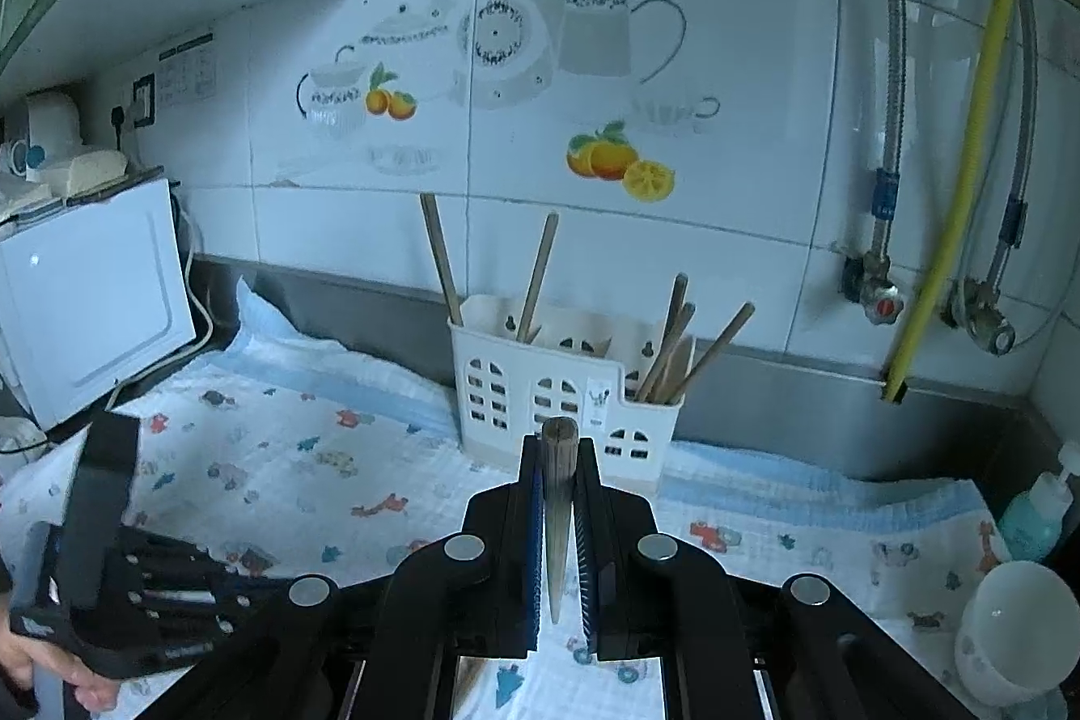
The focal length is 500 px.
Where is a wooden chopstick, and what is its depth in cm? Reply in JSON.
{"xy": [429, 198], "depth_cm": 35.3}
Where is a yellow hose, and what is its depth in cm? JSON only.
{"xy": [896, 370], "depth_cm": 39.7}
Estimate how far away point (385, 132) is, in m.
0.47
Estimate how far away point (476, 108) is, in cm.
43.8
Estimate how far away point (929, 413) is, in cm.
39.1
